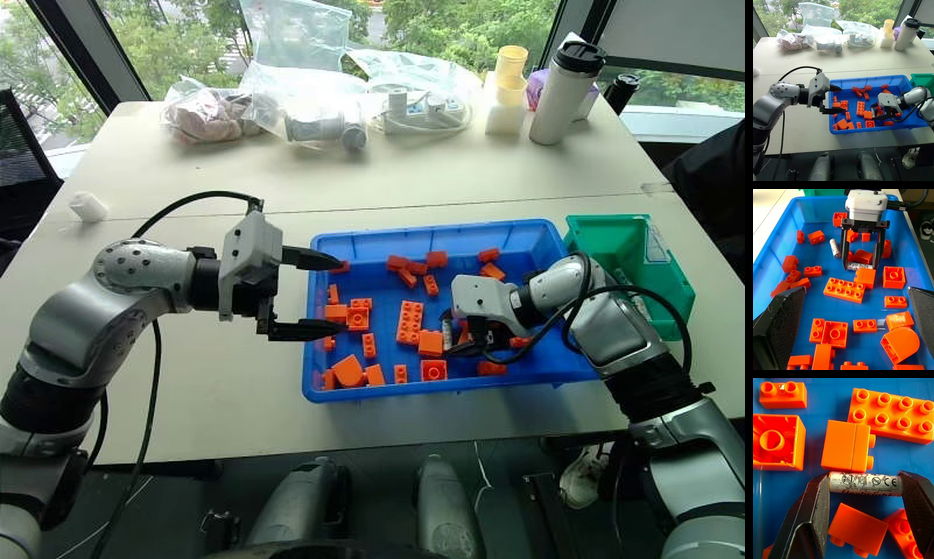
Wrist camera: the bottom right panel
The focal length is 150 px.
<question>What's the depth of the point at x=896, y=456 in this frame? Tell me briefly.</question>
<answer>It's 11.0 cm away.</answer>
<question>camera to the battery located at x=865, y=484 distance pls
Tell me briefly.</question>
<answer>About 9.4 cm from the camera.</answer>
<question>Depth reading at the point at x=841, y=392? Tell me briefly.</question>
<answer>That's 12.1 cm.</answer>
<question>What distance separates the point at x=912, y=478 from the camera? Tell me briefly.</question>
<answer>About 8.1 cm from the camera.</answer>
